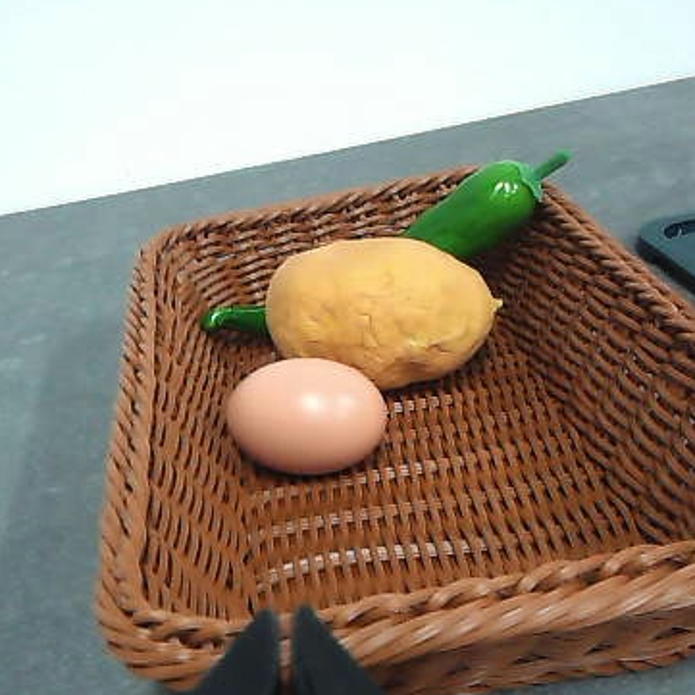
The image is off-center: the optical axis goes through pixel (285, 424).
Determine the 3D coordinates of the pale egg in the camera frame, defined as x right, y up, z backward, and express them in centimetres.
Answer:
(0.7, 0.4, -31.1)
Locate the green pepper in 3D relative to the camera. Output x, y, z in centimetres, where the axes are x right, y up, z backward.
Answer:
(8.9, 9.7, -38.6)
